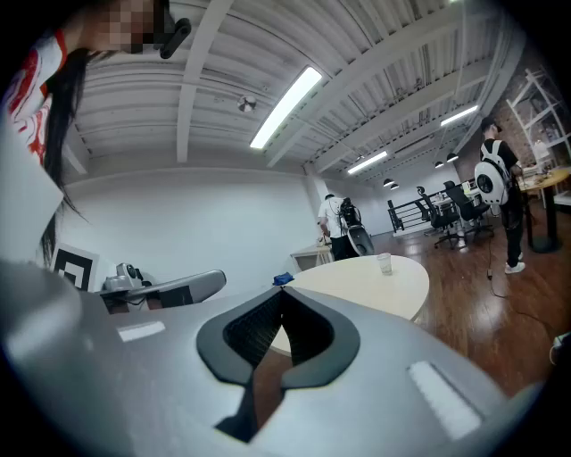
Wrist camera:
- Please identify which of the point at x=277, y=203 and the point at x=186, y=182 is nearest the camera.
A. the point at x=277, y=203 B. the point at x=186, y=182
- B
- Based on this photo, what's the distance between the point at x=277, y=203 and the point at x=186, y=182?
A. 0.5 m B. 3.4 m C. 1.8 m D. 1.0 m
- C
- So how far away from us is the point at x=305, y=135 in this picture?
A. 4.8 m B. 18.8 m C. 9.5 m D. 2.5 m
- D
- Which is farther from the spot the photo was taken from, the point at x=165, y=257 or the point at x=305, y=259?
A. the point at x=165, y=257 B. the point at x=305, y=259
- B
